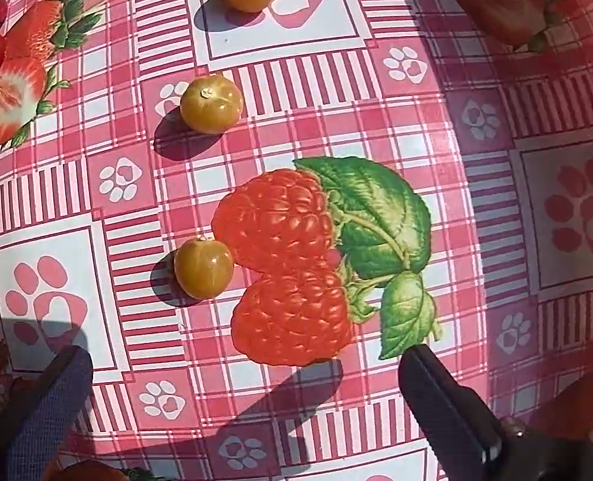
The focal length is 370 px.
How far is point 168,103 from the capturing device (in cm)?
13.9

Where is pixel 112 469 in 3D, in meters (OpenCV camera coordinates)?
(-0.084, 0.111, 0.133)

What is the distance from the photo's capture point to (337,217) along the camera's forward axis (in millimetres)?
141

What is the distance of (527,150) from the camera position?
0.140 m

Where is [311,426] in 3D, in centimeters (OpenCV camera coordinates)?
(0.8, 7.8, 13.9)

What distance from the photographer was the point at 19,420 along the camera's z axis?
5.8 cm

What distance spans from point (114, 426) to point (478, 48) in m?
0.245

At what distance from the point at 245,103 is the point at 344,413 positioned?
13.4cm

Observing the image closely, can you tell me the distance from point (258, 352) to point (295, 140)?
85 millimetres

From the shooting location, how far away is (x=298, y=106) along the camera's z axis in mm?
140

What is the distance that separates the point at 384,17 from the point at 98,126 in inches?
5.47

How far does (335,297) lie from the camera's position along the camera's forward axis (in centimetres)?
14.1

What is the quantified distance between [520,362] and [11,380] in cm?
25.0

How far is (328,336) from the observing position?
0.140 metres

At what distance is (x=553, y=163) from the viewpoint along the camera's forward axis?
137mm

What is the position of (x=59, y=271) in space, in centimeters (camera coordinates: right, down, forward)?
(-10.3, 1.3, 13.5)

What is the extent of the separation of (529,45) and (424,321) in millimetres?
143

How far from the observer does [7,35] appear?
0.439 feet
